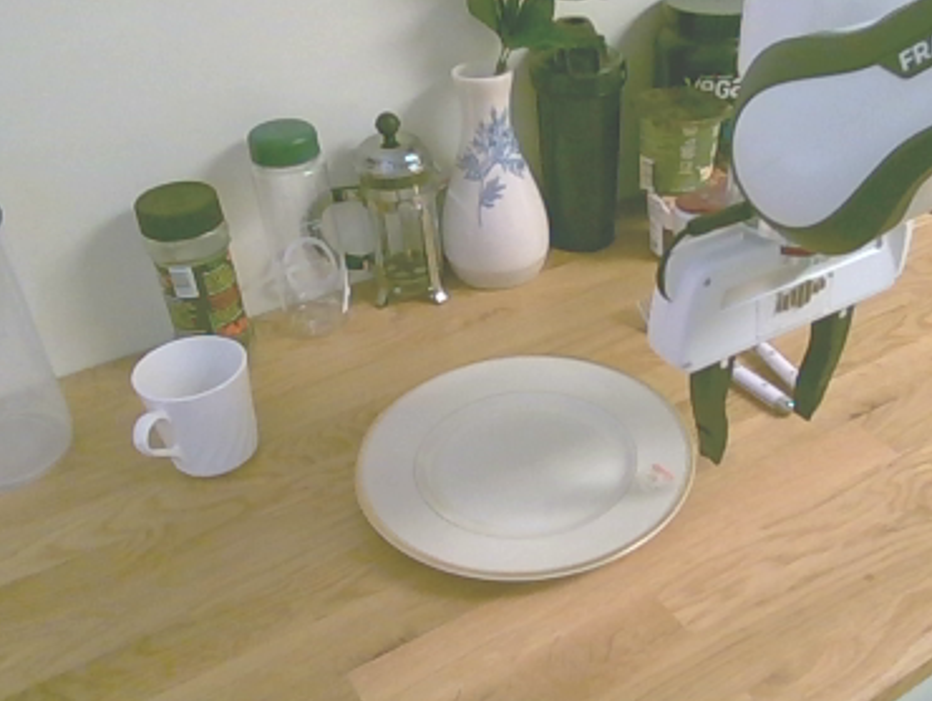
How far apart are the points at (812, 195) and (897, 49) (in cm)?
7.0
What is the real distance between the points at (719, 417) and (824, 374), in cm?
9.9
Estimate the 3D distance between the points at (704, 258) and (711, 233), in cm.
1.9
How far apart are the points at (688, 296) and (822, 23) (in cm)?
16.3
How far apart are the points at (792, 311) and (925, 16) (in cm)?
27.4
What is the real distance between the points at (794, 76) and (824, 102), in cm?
2.0
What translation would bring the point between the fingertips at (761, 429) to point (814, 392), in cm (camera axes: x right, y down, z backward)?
3.8, -2.8, 0.2
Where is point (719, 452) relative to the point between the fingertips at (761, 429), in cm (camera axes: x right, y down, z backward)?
-3.6, 1.5, 3.1
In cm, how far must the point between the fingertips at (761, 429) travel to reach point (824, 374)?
6.0
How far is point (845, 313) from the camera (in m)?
0.69
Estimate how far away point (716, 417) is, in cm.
67.1
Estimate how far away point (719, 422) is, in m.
0.67
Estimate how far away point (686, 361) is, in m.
0.61
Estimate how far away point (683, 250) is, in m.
0.58
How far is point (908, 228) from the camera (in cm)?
65.7
